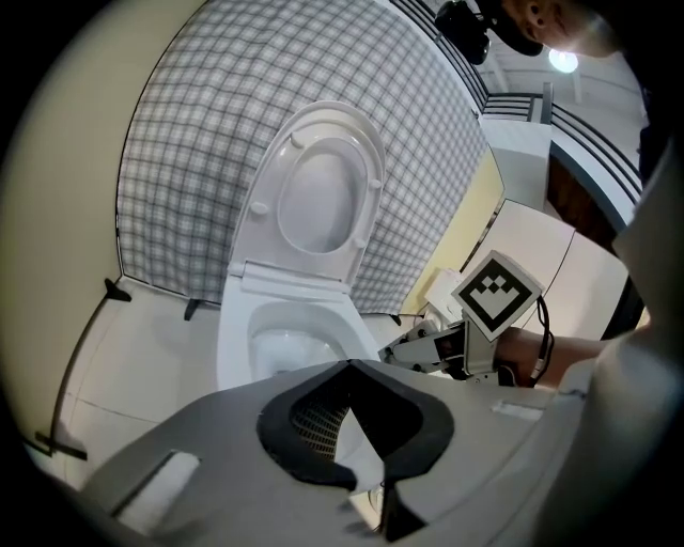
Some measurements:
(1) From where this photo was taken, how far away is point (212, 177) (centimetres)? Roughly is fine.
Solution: 44
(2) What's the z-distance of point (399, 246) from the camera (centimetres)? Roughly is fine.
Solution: 98
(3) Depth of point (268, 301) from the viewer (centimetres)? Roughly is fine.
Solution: 37
